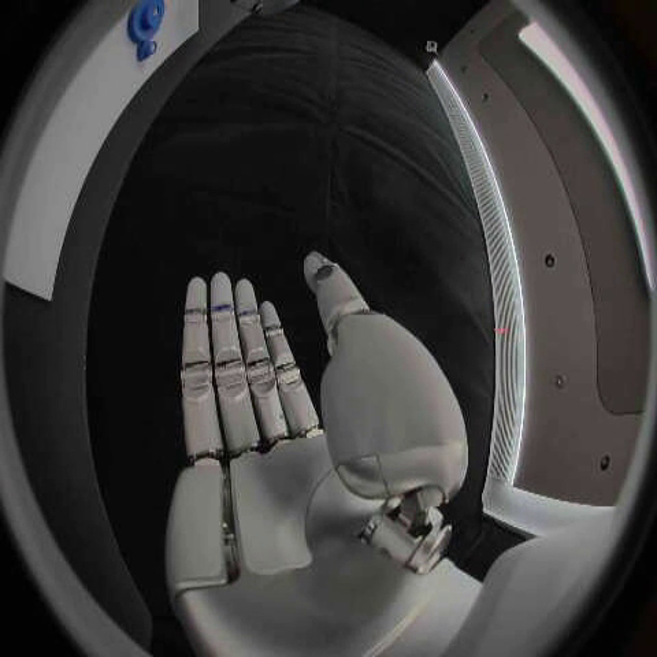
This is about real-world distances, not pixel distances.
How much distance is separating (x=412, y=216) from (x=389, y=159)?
235 millimetres

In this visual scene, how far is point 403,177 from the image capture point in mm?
654

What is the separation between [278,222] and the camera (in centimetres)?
50.0

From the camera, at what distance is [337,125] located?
581 mm

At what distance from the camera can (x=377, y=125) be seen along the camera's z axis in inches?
25.29

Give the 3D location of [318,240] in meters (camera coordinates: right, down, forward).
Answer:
(-0.015, -0.214, 0.535)

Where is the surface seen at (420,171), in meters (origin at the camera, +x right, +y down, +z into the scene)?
(0.468, -0.603, 0.693)

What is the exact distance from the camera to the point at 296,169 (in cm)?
52.2

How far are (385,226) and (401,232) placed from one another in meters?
0.075

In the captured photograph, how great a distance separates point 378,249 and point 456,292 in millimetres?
424

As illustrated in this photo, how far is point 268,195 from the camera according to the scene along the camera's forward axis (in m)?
0.490

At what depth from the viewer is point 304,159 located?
0.532m

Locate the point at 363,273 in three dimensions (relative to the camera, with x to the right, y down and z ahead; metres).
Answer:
(0.128, -0.142, 0.571)

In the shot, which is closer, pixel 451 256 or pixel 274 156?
pixel 274 156

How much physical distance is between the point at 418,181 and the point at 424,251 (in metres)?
0.294

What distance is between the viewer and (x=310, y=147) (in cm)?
54.1

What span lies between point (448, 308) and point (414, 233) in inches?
11.32

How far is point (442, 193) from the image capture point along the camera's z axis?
2.378ft

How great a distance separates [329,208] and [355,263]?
0.168 m

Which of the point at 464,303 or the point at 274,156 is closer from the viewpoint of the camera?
the point at 274,156
